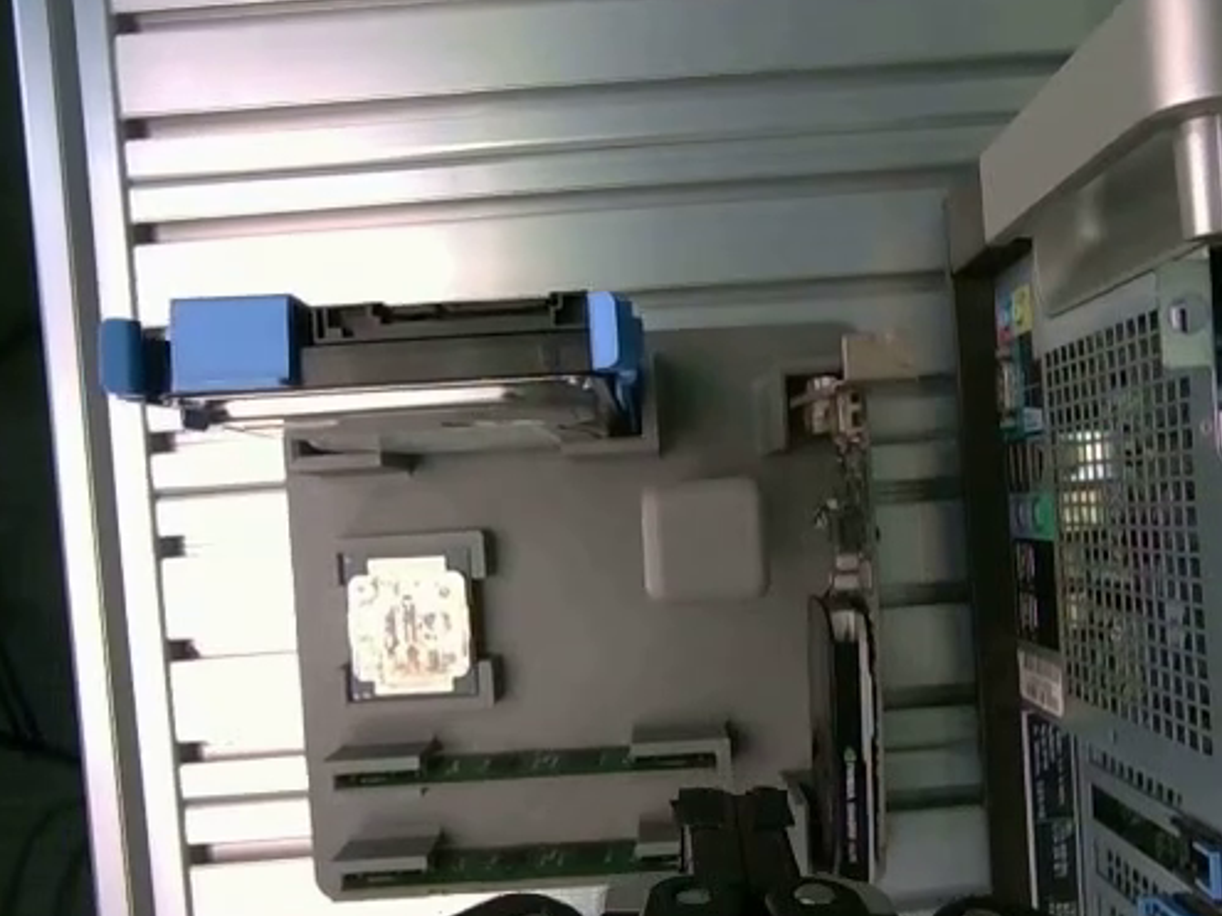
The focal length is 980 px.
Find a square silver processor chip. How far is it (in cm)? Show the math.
Position in the image: (408, 623)
Edge pixels: (408, 559), (408, 692)
Size in pixels = 692 - 559 = 133 px
True size ≈ 4.8 cm
Depth = focal length × true size / size in pixels = 980 × 4.8 / 133 = 35.4 cm
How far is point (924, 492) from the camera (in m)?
0.372
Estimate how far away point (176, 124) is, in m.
0.368
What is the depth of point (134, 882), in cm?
37.5
